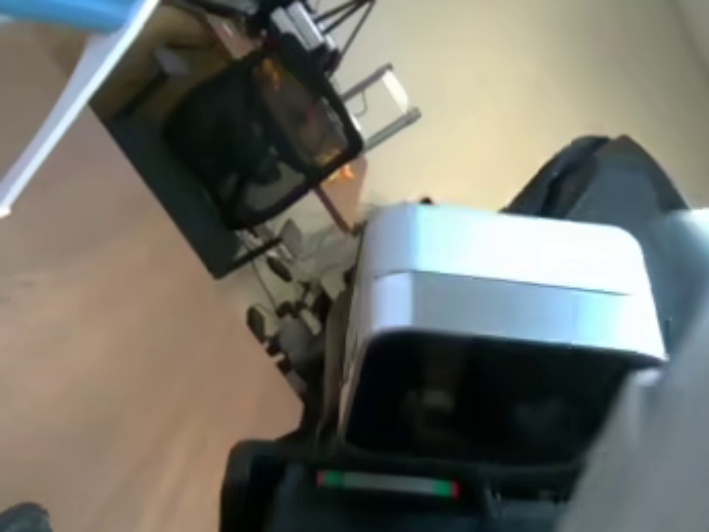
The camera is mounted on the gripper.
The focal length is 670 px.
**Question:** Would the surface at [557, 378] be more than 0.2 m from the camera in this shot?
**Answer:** no

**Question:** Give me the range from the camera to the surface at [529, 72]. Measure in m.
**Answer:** 4.2 m from the camera.

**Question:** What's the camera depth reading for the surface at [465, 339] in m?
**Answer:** I'd say 0.1 m.

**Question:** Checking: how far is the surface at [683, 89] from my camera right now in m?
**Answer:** I'd say 4.3 m.

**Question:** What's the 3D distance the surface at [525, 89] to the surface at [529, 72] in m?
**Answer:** Around 0.1 m.

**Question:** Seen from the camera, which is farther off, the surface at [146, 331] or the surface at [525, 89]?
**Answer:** The farther one is the surface at [525, 89].

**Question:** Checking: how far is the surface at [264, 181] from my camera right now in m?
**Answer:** That's 2.2 m.

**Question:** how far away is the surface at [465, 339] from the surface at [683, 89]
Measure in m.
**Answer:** I get 4.9 m.

